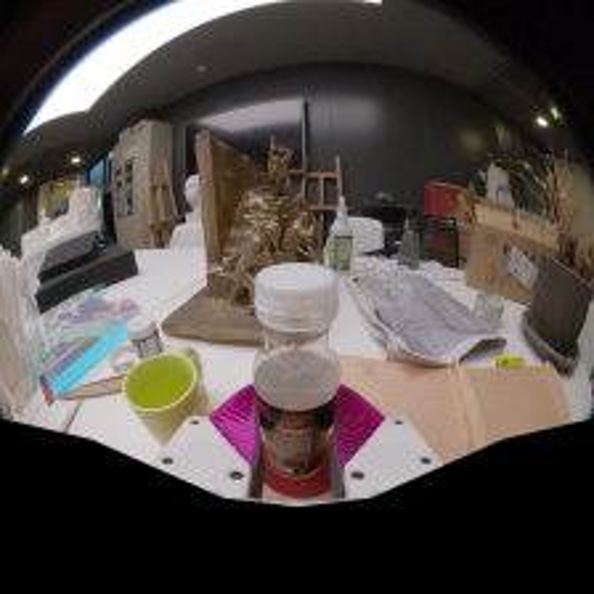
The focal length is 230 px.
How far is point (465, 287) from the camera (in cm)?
60.1
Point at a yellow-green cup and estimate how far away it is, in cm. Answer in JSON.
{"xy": [163, 391], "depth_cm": 20.6}
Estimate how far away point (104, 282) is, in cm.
63.0
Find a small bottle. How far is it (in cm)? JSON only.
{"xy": [295, 369], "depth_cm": 10.5}
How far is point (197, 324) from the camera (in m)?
0.368
